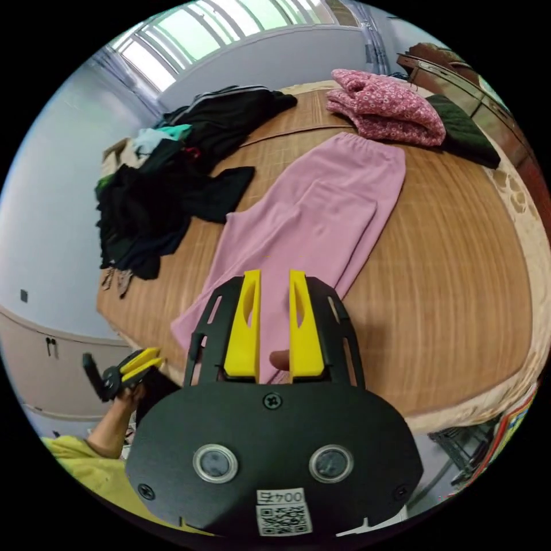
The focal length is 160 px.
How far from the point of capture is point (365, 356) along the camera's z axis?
0.166 m

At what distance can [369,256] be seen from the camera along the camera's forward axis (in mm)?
202

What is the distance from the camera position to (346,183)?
24.9 centimetres

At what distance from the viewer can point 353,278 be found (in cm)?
19.8

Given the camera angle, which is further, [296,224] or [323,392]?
[296,224]

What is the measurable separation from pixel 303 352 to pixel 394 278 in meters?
0.190

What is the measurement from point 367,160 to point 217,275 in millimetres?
382

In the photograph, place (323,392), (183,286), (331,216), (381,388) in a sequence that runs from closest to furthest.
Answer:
1. (323,392)
2. (381,388)
3. (331,216)
4. (183,286)

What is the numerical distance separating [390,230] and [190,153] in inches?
21.40

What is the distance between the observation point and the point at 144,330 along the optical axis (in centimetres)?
31.6

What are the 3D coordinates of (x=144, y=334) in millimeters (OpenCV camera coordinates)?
(-341, 145, 312)

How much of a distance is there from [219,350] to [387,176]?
1.208 ft

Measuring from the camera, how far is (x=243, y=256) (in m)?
0.266

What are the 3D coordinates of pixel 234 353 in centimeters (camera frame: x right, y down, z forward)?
(-1.9, 3.3, 6.5)

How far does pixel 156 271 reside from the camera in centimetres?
36.0

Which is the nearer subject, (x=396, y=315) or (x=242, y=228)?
(x=396, y=315)

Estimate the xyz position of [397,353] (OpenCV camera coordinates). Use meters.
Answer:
(0.150, 0.093, 0.152)

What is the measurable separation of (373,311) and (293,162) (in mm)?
343

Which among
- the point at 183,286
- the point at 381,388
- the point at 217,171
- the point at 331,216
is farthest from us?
the point at 217,171

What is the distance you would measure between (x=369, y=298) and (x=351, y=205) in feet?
0.511

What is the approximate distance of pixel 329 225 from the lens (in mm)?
238

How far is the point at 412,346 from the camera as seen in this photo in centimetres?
14.7

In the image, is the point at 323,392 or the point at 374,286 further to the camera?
the point at 374,286
